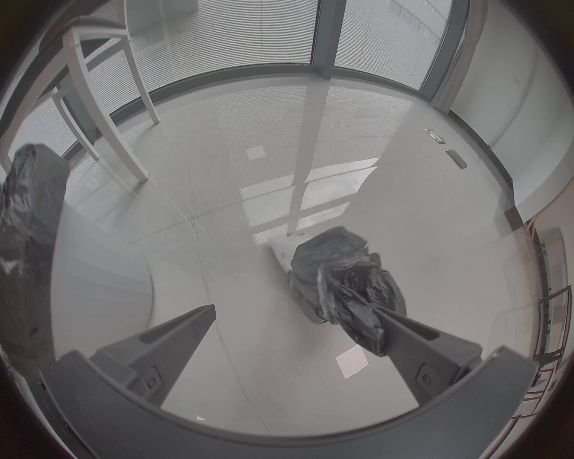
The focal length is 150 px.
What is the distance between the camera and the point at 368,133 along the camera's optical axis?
17.24 inches

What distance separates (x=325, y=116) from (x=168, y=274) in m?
0.63

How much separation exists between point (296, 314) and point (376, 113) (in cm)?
83.2

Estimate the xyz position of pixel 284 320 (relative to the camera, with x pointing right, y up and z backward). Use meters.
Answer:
(-0.002, -0.128, -0.201)

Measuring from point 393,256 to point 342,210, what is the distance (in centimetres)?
13.1

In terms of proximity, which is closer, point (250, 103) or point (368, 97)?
point (250, 103)

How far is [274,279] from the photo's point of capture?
227mm

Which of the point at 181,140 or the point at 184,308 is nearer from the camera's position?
the point at 184,308

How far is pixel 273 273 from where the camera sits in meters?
0.23

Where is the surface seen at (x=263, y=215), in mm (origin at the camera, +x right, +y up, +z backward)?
(-41, 27, -274)

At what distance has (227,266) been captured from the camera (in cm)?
23.1

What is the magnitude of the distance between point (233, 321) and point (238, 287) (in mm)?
51

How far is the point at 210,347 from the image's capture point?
0.17 m

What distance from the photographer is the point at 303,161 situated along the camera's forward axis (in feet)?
1.13

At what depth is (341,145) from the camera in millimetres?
387

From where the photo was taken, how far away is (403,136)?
0.47 metres

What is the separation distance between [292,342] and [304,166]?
0.34 m

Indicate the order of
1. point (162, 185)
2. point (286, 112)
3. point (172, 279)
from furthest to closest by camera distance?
point (286, 112) → point (162, 185) → point (172, 279)

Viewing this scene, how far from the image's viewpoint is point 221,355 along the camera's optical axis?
0.563ft

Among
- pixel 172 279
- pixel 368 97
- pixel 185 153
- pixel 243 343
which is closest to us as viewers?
pixel 243 343

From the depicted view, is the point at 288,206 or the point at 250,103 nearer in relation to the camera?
the point at 288,206

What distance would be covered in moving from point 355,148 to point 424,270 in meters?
0.36

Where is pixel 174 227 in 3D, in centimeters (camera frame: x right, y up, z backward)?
(-21.3, 0.5, -25.4)
